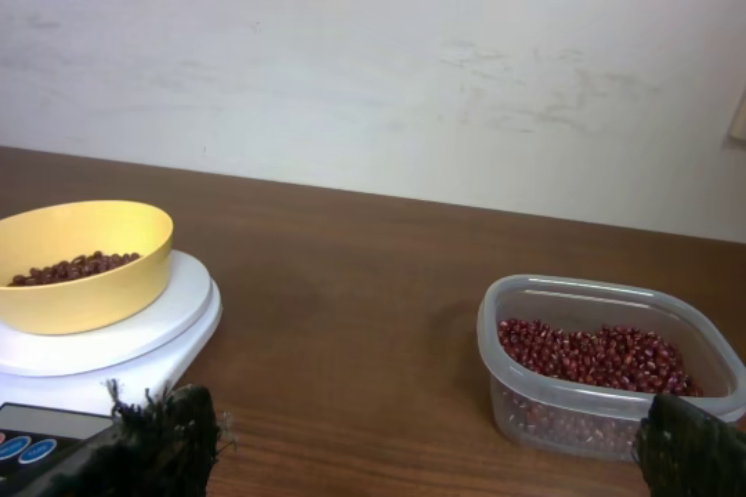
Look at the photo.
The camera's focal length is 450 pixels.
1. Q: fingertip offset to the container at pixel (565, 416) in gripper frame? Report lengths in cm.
7.6 centimetres to the right, 12.6 centimetres down and 12.4 centimetres forward in the hand's frame.
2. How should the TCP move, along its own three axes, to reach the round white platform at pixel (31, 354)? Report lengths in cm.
In the end effector's own frame, reaching the round white platform at pixel (31, 354) takes a move of 24.7 centimetres to the left, 10.1 centimetres down and 14.6 centimetres forward.
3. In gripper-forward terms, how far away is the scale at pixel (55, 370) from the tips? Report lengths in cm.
Close to 14.0 centimetres.
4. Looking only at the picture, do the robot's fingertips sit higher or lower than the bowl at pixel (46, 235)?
The robot's fingertips are lower in the picture.
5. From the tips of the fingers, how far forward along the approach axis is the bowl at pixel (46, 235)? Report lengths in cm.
23.0 centimetres.
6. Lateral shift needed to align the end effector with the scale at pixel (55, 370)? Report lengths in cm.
23.0 centimetres to the left to line up with the scale at pixel (55, 370).
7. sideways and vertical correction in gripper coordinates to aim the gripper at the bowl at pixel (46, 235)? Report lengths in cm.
The in-plane displacement from the gripper axis to the bowl at pixel (46, 235) amounts to 29.0 centimetres to the left and 5.7 centimetres down.
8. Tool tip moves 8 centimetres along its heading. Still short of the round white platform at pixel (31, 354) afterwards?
yes
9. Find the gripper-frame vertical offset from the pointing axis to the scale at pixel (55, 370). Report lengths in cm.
For the arm to point straight at the scale at pixel (55, 370), its up/down shift in the gripper frame is 10.8 centimetres down.
